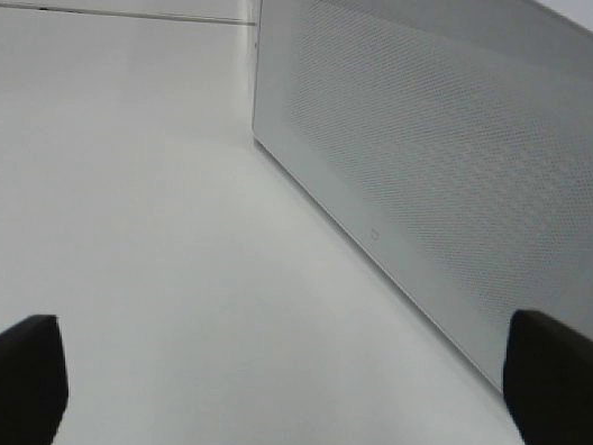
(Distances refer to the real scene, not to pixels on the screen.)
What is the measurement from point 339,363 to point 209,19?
45.5 centimetres

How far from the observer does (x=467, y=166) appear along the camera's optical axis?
30.8 cm

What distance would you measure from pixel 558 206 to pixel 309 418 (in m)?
0.20

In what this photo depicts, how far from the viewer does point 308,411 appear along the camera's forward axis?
0.36m

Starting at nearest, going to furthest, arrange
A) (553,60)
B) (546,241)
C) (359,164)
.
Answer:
(553,60) < (546,241) < (359,164)

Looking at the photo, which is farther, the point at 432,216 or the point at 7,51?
the point at 7,51

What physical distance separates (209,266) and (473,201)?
0.20m

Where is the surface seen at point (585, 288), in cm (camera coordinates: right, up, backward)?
(14.0, -3.2, -27.4)

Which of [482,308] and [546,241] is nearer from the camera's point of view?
[546,241]

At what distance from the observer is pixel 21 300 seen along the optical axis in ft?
1.27

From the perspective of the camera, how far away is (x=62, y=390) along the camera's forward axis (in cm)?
11.9

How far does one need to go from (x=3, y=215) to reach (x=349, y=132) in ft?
0.91

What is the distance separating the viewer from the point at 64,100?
1.753 ft

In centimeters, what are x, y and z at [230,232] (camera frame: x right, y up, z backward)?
(-5.3, -0.8, -44.8)

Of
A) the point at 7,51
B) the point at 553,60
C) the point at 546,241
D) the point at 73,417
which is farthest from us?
the point at 7,51

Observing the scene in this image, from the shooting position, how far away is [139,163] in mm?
488

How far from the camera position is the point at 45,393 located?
11.1 cm

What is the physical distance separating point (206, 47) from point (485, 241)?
41.9 centimetres

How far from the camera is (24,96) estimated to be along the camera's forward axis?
0.53 m

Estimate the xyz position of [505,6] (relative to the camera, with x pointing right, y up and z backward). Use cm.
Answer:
(9.5, 9.8, -25.3)

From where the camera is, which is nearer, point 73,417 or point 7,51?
point 73,417

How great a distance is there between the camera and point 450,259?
349 millimetres

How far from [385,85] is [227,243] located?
17.9 centimetres
